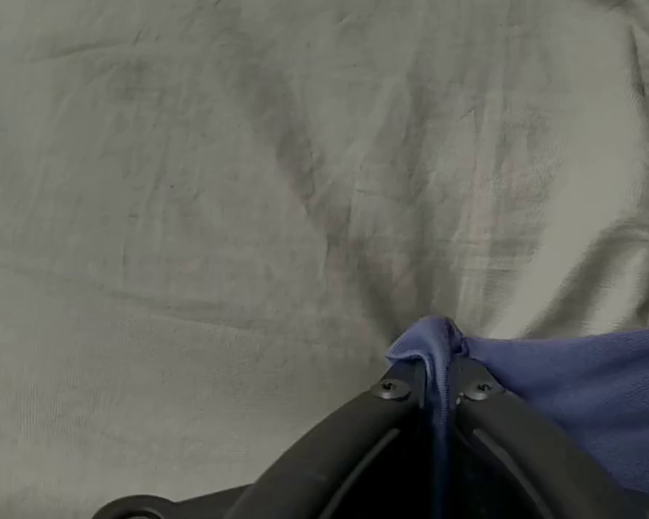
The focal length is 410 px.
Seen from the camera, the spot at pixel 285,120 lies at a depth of 11 cm.
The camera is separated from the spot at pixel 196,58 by 12 cm.
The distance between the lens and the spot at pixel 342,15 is 11 cm.
